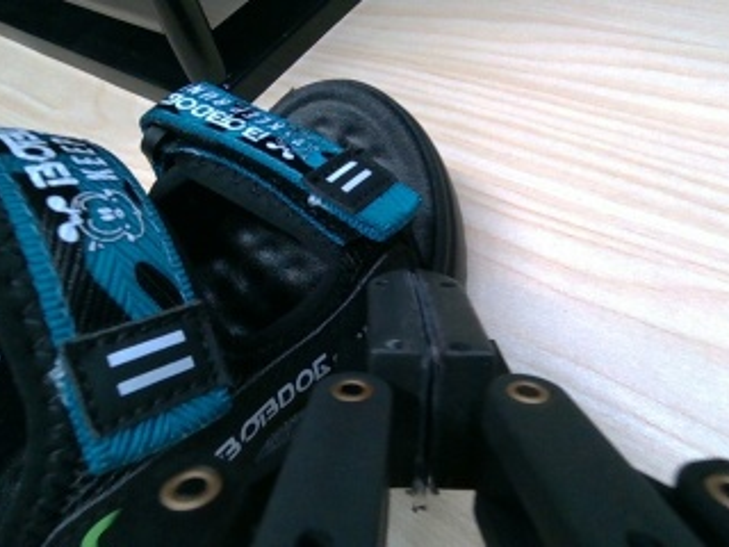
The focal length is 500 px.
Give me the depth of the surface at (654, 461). Approx. 11.6 cm.
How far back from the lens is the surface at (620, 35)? Approx. 19.2 cm.
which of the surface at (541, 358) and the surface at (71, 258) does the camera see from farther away The surface at (541, 358).
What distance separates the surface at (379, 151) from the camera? Approx. 13.1 cm.
